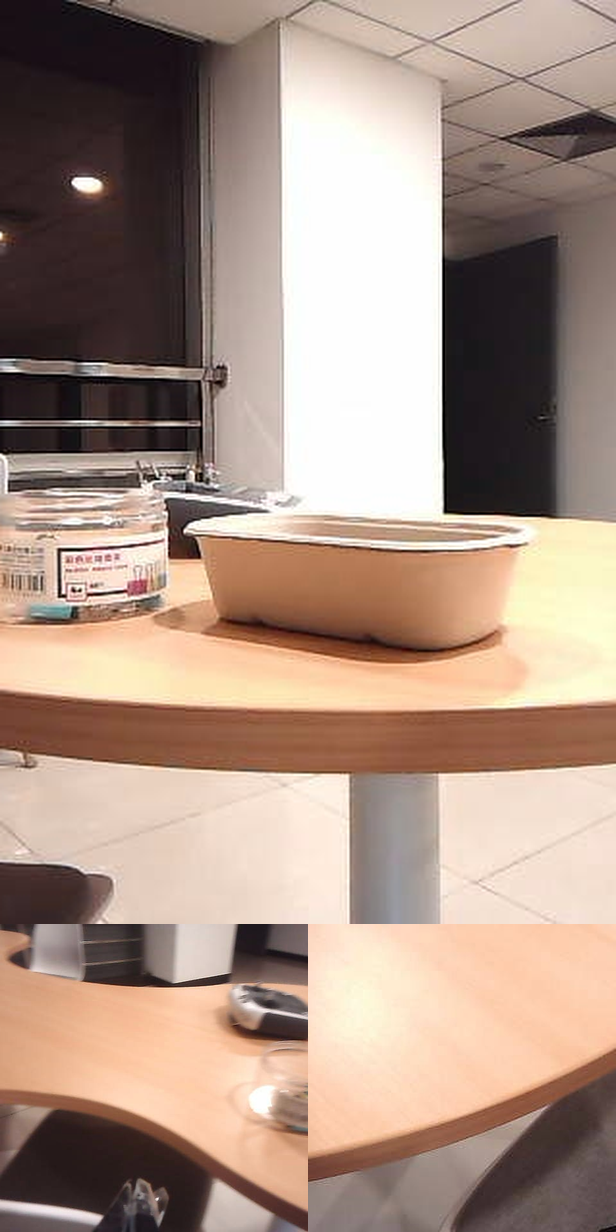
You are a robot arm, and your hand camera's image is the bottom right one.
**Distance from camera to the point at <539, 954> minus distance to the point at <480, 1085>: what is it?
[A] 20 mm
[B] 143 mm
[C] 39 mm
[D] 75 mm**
[C]

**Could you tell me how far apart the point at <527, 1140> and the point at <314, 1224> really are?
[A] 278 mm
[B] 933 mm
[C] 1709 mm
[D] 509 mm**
[D]

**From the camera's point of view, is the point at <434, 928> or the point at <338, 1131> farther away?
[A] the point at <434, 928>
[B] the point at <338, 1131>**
[A]

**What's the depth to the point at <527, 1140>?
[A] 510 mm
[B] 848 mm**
[A]

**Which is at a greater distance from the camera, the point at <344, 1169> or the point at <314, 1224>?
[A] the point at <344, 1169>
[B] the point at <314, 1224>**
[B]

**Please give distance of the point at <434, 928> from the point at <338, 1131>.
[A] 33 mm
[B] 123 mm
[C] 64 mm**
[B]

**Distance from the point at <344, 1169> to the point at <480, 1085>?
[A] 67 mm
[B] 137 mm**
[A]

